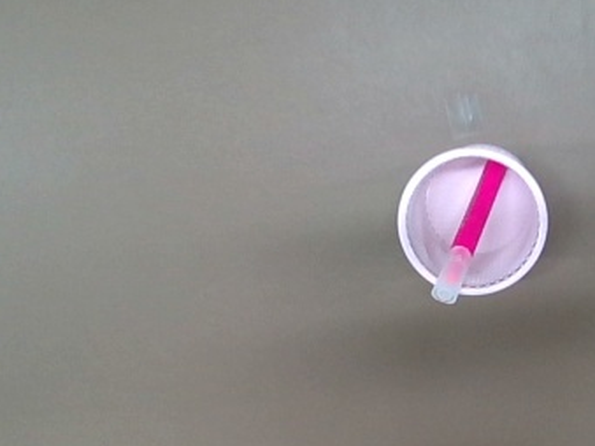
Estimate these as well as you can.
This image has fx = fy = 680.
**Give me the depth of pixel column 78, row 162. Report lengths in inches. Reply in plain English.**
Looking through the camera, pixel column 78, row 162 is about 22.5 in away.

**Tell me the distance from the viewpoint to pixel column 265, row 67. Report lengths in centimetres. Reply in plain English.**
Relative to the camera, pixel column 265, row 67 sits at a depth of 51.2 cm.

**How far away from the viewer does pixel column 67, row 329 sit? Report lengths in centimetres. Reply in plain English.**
Looking through the camera, pixel column 67, row 329 is about 60.4 cm away.

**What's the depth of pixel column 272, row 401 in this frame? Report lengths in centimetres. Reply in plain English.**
Looking through the camera, pixel column 272, row 401 is about 56.2 cm away.

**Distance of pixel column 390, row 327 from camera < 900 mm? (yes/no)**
Yes.

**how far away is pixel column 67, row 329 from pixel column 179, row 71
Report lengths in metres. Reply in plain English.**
The Euclidean distance from pixel column 179, row 71 to pixel column 67, row 329 measures 0.241 m.

